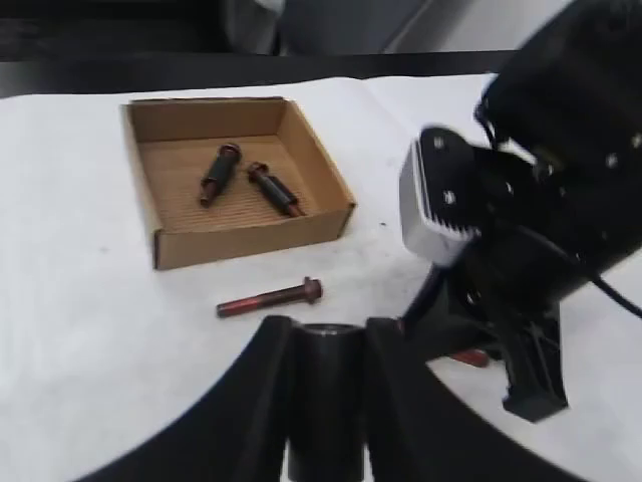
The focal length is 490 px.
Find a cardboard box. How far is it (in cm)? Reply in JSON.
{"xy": [251, 233], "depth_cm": 35.7}
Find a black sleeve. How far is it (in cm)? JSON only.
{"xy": [326, 386], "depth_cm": 10.6}
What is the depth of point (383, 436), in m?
0.089
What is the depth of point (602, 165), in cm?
20.4
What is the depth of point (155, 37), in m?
2.012
